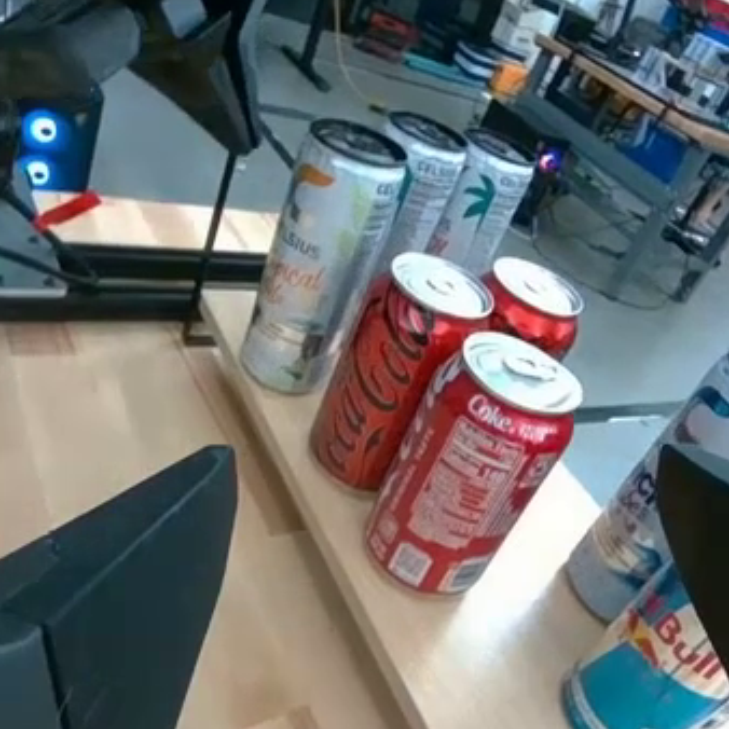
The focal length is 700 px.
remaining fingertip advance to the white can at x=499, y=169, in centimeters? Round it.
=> 38 centimeters
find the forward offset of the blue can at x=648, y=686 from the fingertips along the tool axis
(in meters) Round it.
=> 0.12 meters
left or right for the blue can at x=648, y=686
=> right
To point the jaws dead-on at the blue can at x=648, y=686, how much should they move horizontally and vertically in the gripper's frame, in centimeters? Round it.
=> right by 9 centimeters, down by 17 centimeters
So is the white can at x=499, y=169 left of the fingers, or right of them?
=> right
